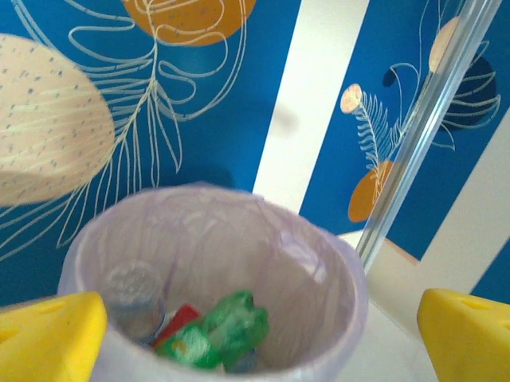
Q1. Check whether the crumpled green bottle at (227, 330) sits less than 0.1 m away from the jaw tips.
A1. No

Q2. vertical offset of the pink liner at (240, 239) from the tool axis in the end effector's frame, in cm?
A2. Down by 17.8 cm

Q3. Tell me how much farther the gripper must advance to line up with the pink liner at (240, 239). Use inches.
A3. Approximately 11.6 in

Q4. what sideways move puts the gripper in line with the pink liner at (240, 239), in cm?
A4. Left by 2.5 cm

